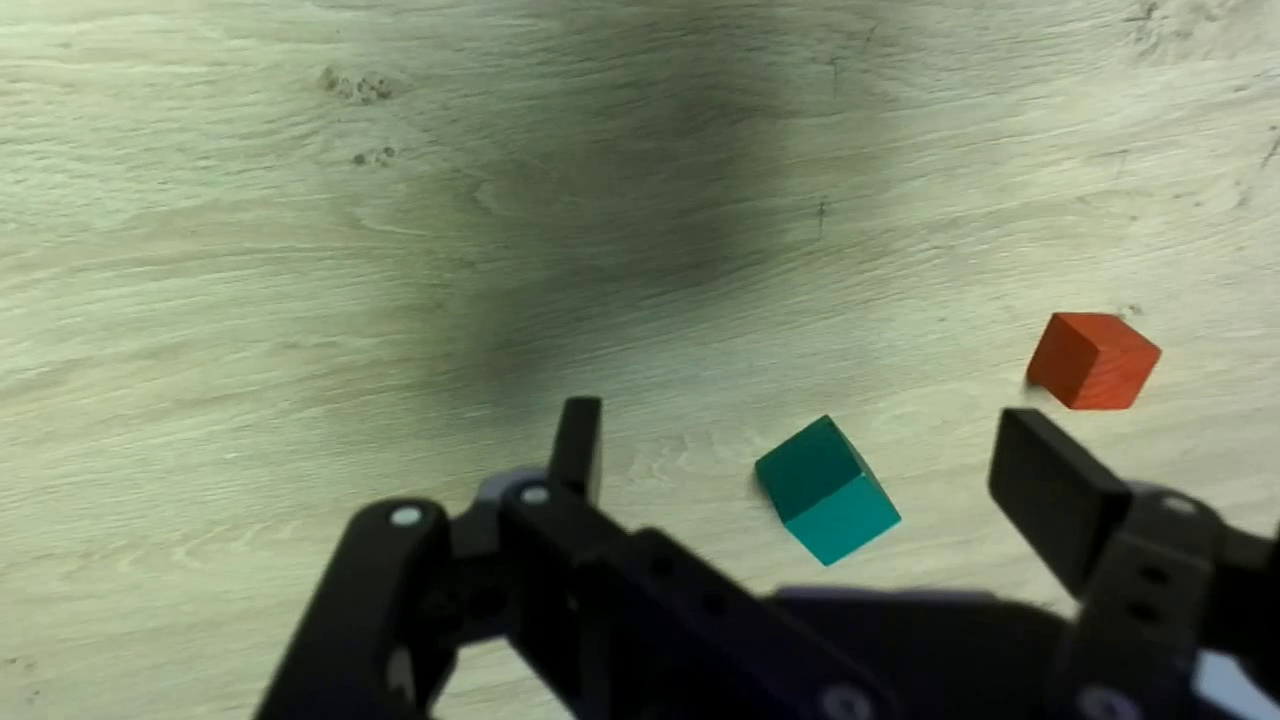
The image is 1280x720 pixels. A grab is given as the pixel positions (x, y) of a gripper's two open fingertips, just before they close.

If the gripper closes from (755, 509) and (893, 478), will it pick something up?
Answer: Yes

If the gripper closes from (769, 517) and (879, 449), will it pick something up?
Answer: Yes

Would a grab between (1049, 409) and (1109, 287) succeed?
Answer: Yes

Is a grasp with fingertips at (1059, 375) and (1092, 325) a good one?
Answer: No

